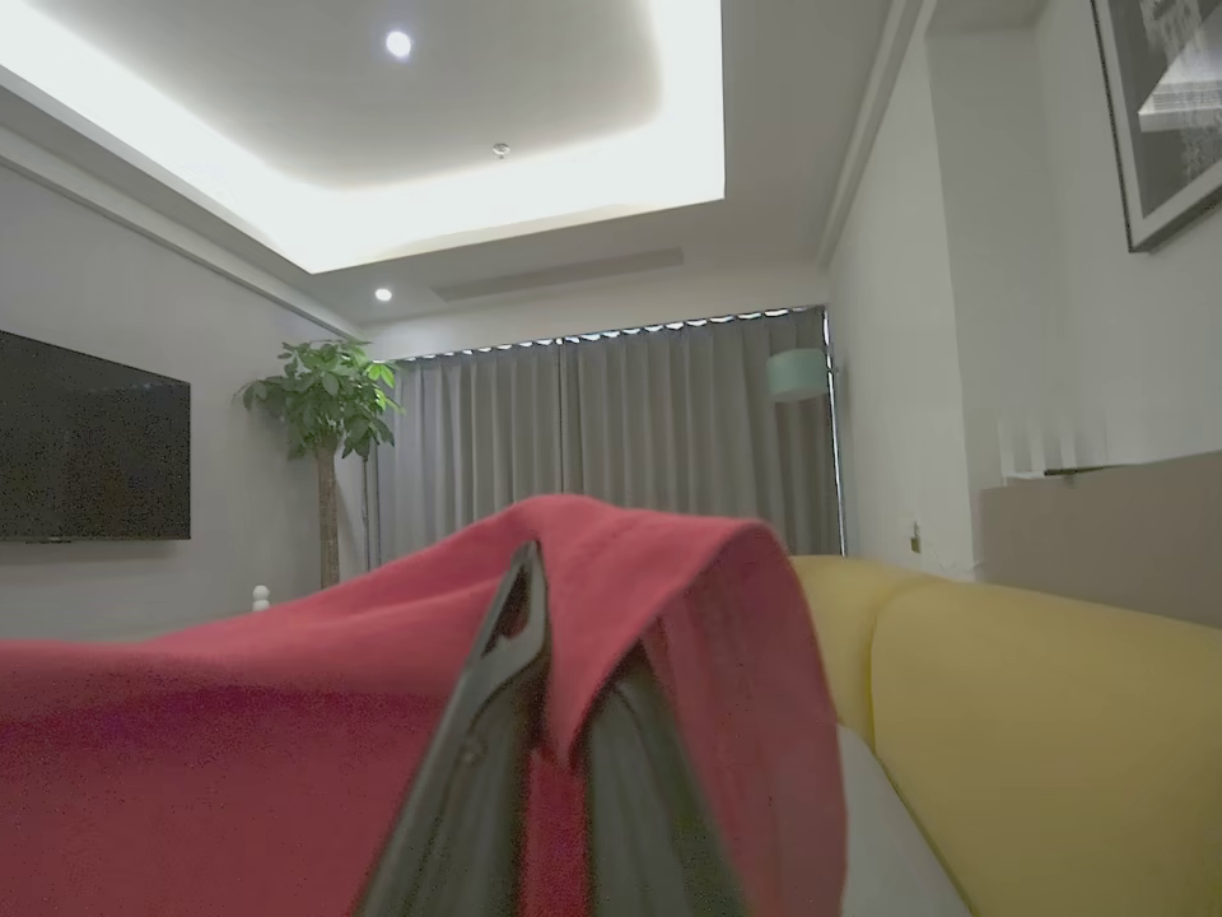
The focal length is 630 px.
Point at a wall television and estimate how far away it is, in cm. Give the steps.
Location: (10, 427)
Edge pixels: (12, 334), (12, 541)
Size in pixels = 541 - 334 = 207 px
Physical size ≈ 70.9 cm
Depth = focal length × physical size / size in pixels = 630 × 70.9 / 207 = 215.8 cm
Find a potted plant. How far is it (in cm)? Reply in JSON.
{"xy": [325, 408], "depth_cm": 331.8}
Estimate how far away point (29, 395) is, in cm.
212.9
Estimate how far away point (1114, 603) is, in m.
1.030
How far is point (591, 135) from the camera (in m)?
2.687
